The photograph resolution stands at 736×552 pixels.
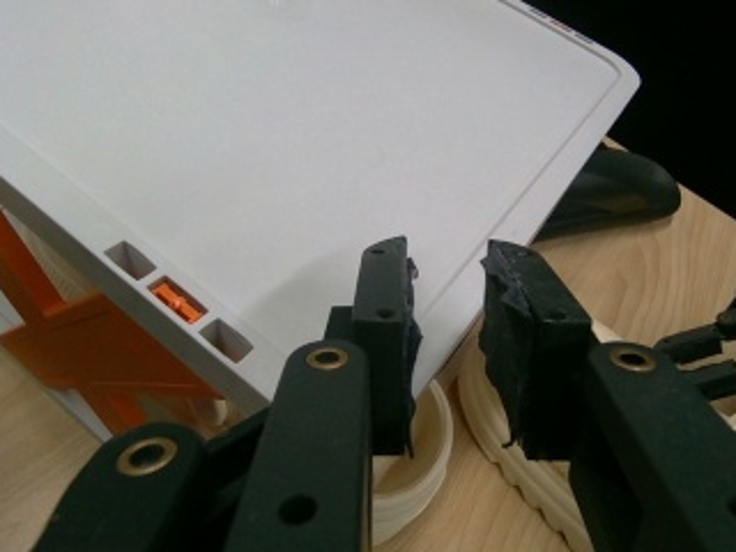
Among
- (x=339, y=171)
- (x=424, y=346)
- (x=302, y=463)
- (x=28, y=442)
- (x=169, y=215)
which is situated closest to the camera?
(x=302, y=463)

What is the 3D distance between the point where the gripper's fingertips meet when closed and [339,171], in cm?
5.0

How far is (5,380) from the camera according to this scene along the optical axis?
0.25 metres

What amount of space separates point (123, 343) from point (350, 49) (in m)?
0.12

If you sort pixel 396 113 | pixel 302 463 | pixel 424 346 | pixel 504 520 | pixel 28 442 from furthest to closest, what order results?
pixel 504 520 → pixel 28 442 → pixel 396 113 → pixel 424 346 → pixel 302 463

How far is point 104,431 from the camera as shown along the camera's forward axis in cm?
23.3

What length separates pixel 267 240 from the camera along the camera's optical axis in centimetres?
11.1

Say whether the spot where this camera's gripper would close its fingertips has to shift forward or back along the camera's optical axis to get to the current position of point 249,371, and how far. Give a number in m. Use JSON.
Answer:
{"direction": "back", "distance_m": 0.030}

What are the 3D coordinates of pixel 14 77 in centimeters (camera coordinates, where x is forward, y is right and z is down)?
(13.0, -8.8, -5.0)

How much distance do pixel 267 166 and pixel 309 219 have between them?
0.02 metres

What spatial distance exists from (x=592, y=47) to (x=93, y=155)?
0.726 ft

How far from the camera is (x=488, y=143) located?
0.16 m

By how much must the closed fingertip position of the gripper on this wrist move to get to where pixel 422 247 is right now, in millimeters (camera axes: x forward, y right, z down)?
(0, -4, -14)

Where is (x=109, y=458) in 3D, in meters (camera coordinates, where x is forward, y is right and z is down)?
(0.058, -0.029, 0.021)

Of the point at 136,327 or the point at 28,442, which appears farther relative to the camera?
the point at 28,442

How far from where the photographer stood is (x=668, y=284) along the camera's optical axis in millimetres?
411

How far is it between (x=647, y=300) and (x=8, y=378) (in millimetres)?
427

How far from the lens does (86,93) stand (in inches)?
5.19

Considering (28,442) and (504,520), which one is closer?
(28,442)

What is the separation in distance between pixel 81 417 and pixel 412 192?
19.5 cm

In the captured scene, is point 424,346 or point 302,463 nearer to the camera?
point 302,463

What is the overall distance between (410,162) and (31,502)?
0.711 ft

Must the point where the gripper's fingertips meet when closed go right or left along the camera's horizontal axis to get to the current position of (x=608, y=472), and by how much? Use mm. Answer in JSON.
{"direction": "right", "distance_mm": 18}

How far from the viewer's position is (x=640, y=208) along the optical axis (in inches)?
16.90

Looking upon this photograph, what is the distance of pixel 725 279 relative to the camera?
435 mm

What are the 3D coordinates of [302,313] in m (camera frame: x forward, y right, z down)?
(0.094, -0.012, 0.007)

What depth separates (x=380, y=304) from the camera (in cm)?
7.8
